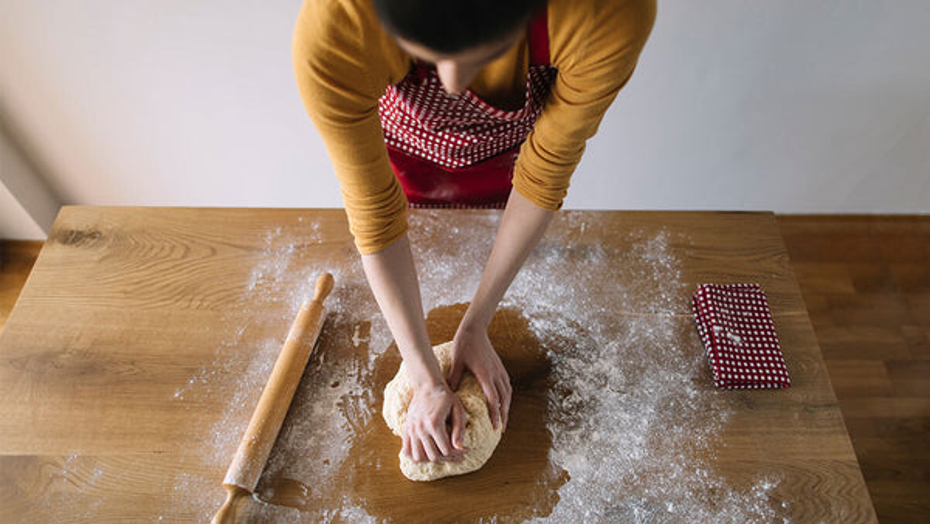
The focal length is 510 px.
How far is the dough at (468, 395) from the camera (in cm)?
97.5
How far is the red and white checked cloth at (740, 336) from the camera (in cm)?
110.5
